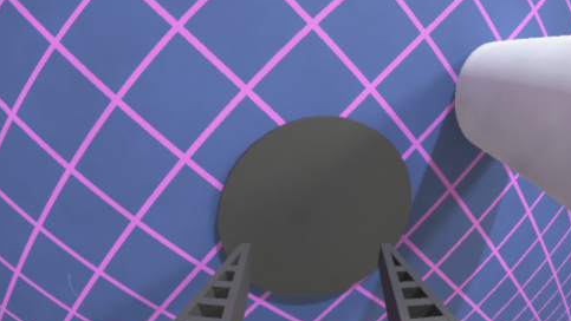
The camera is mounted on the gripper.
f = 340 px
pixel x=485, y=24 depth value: 14cm
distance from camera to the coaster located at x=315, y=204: 15cm
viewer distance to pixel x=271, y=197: 15cm
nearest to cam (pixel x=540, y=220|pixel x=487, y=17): pixel x=487, y=17
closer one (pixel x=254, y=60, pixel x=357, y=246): pixel x=254, y=60
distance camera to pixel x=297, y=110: 14cm
